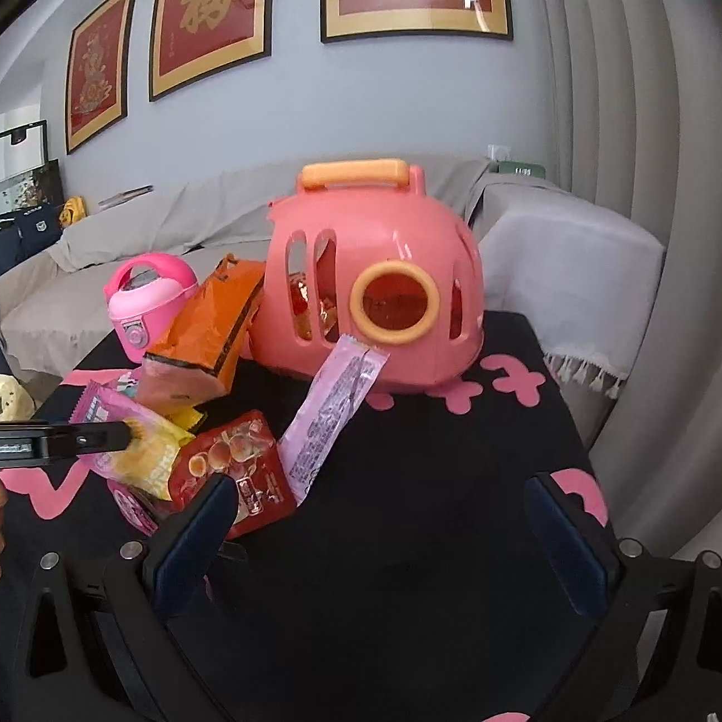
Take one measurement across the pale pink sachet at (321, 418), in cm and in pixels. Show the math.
True size ≈ 3.0 cm
Endpoints: (300, 406), (341, 430)
Size in pixels = √((341 − 300)² + (430 − 406)²) = 48 px
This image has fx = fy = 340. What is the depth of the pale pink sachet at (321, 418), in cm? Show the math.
Depth = focal length × true size ÷ size in pixels = 340 × 3.0 ÷ 48 = 21.2 cm
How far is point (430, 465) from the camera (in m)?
0.22
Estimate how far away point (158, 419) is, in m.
0.19
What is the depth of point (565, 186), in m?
0.78
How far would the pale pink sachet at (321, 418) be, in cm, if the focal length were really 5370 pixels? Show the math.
Depth = focal length × true size ÷ size in pixels = 5370 × 3.0 ÷ 48 = 335.6 cm
